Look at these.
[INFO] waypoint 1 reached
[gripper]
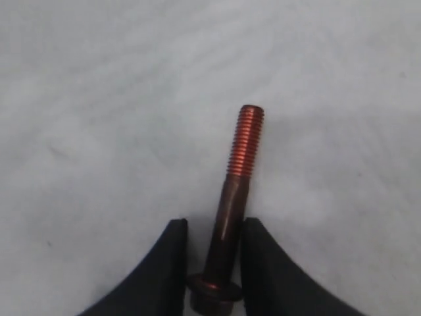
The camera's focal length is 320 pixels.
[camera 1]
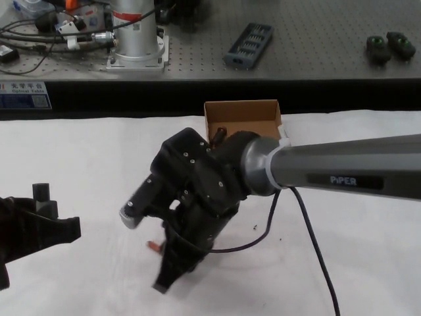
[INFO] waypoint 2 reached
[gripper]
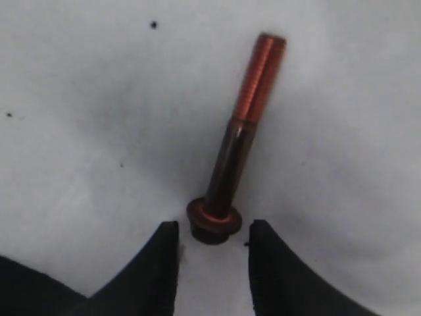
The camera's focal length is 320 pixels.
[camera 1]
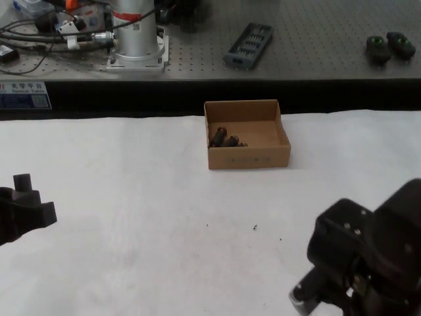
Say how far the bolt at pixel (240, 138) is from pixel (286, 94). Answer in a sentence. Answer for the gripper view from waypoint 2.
From the bolt at pixel (240, 138) to pixel (286, 94) it is 0.022 m.
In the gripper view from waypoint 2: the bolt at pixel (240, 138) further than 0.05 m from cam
yep
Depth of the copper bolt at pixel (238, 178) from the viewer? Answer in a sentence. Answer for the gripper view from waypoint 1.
In camera coordinates, the copper bolt at pixel (238, 178) has a depth of 0.112 m.
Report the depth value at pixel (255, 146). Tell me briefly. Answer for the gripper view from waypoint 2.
Judging by eye, pixel (255, 146) is 0.119 m from the camera.
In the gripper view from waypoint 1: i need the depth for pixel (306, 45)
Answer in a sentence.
Seen from the camera, pixel (306, 45) lies at a depth of 0.131 m.
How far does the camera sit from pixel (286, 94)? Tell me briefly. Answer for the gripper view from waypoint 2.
In camera coordinates, pixel (286, 94) has a depth of 0.110 m.
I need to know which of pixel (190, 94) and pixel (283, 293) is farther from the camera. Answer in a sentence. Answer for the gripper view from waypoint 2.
Between pixel (190, 94) and pixel (283, 293), the object deeper in the scene is pixel (190, 94).
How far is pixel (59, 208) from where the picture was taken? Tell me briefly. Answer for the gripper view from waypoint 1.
The range from the camera to pixel (59, 208) is 0.125 m.
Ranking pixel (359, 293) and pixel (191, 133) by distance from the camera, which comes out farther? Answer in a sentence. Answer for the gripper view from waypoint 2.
Comparing how far pixel (359, 293) and pixel (191, 133) are from the camera, the farther is pixel (359, 293).
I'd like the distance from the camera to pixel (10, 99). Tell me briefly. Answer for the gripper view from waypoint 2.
Judging by eye, pixel (10, 99) is 0.105 m from the camera.
